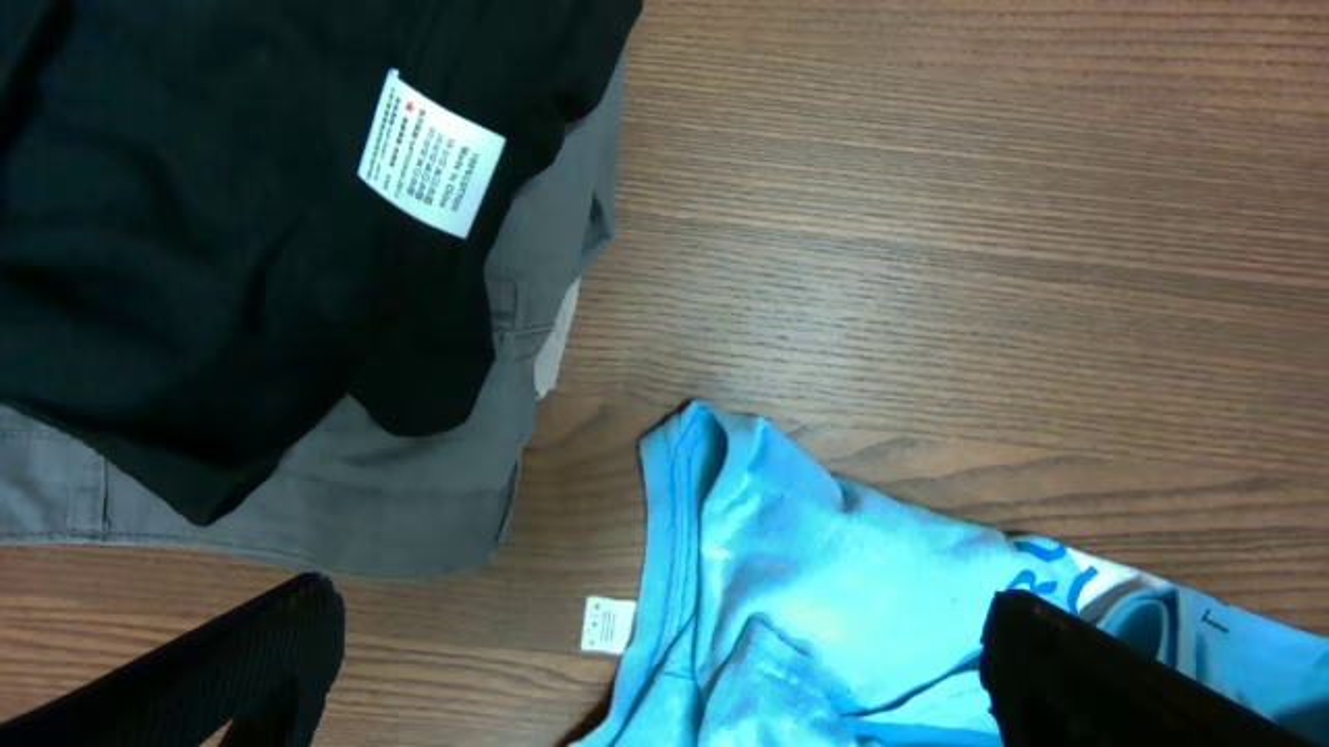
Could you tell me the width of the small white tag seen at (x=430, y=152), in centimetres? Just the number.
2.9
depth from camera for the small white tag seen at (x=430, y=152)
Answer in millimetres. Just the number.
151
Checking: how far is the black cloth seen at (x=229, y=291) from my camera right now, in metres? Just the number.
0.169
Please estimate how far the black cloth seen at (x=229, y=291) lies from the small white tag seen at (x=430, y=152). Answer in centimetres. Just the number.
6.6
